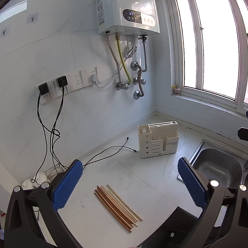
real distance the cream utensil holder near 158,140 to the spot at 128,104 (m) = 0.343
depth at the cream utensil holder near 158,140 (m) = 0.561
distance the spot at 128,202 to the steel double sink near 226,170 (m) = 0.657
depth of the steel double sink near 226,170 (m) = 0.501
